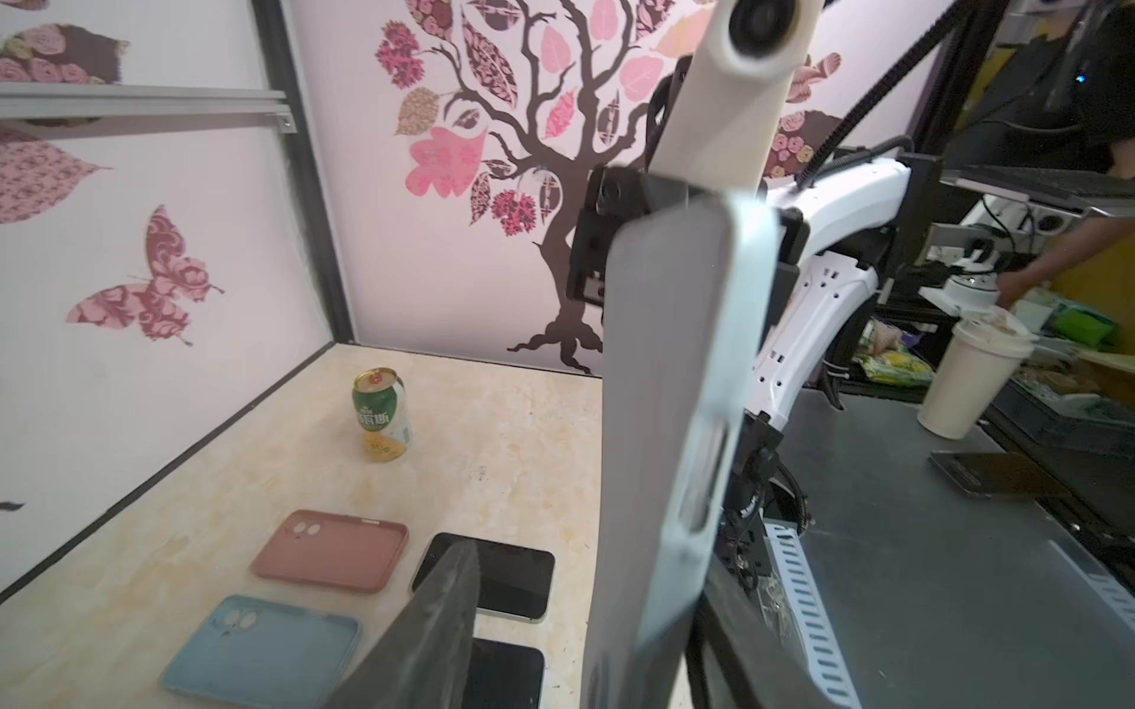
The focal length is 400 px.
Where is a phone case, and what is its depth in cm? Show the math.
Pixel: (328, 550)
Endpoints: (268, 541), (398, 560)
Size in pixels = sqrt((398 - 268)**2 + (560 - 541)**2) = 131 px
True size ~ 15.4 cm
Depth = focal length * true size / size in pixels = 400 * 15.4 / 131 = 47.0 cm
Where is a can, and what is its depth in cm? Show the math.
Pixel: (380, 390)
Endpoints: (373, 369), (393, 459)
Size in pixels = sqrt((393 - 373)**2 + (459 - 369)**2) = 92 px
True size ~ 12.5 cm
Depth = focal length * true size / size in pixels = 400 * 12.5 / 92 = 54.3 cm
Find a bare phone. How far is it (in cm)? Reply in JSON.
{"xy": [514, 567], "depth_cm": 44.7}
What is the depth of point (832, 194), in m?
0.35
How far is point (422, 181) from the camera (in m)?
0.75
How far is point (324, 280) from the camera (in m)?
0.85
